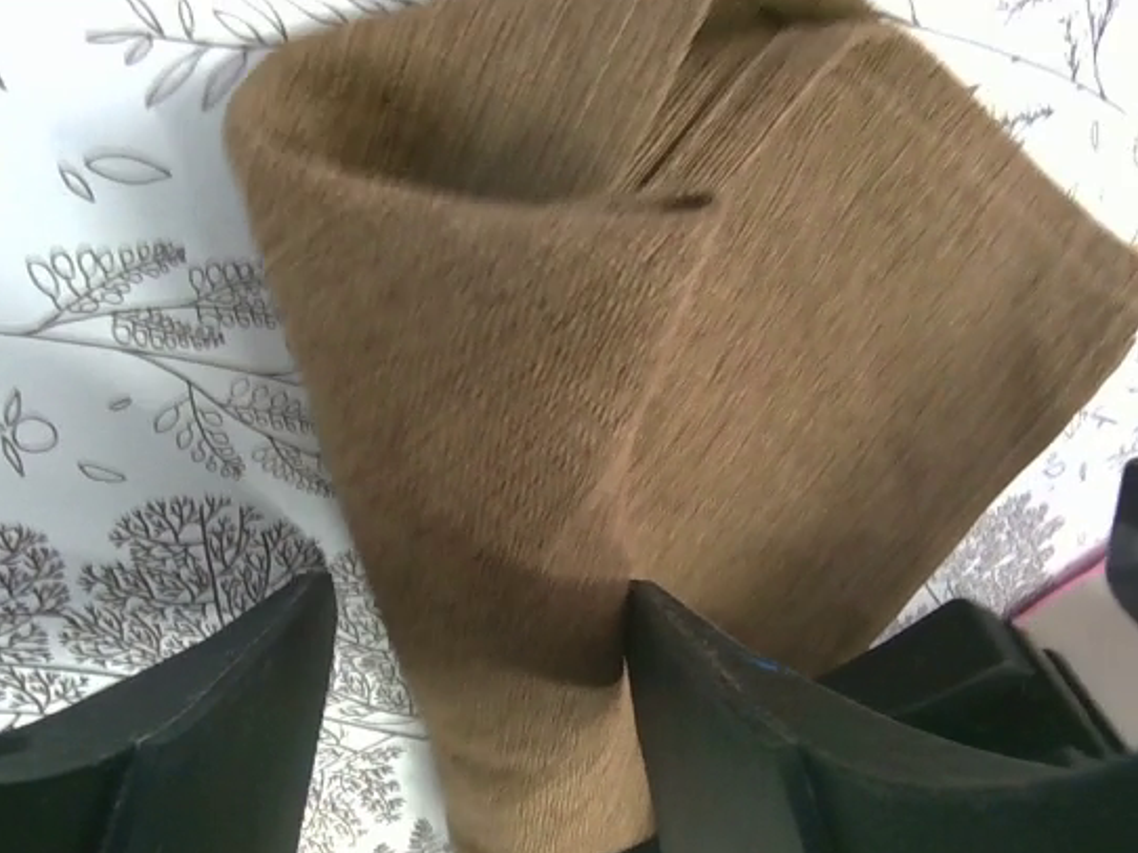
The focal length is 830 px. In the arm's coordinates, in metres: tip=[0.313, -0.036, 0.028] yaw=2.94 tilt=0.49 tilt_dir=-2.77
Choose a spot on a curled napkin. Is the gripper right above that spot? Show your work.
Curled napkin: pixel (563, 414)
Spot straight below the gripper: (475, 596)
Gap right in the picture ≈ 0.006 m
Gap up in the picture ≈ 0.044 m
Picture right, in the arm's axes = (cos(yaw), sin(yaw)) = (cos(2.94), sin(2.94)) = (-0.980, 0.200)
Picture up, in the arm's axes = (-sin(yaw), cos(yaw)) = (-0.200, -0.980)
Move = gap right × picture right + gap up × picture up = 0.006 × (-0.980, 0.200) + 0.044 × (-0.200, -0.980) = (-0.015, -0.042) m
Target = tip + move = (0.313, -0.036) + (-0.015, -0.042) = (0.298, -0.078) m
Length of the move = √((-0.015)² + (-0.042)²) = 0.045 m
Lined up (within 0.02 m)? 0.045 ≥ 0.02, so no
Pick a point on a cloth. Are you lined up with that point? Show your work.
Cloth: pixel (76, 95)
Spot straight below the gripper: (475, 596)
Gap right in the picture ≈ -0.046 m
Gap up in the picture ≈ 0.085 m
Picture right, in the arm's axes = (cos(yaw), sin(yaw)) = (cos(2.94), sin(2.94)) = (-0.980, 0.200)
Picture up, in the arm's axes = (-sin(yaw), cos(yaw)) = (-0.200, -0.980)
Move = gap right × picture right + gap up × picture up = -0.046 × (-0.980, 0.200) + 0.085 × (-0.200, -0.980) = (0.028, -0.092) m
Target = tip + move = (0.313, -0.036) + (0.028, -0.092) = (0.341, -0.128) m
Length of the move = √(0.028² + (-0.092)²) = 0.096 m
Lined up (within 0.02 m)? 0.096 ≥ 0.02, so no
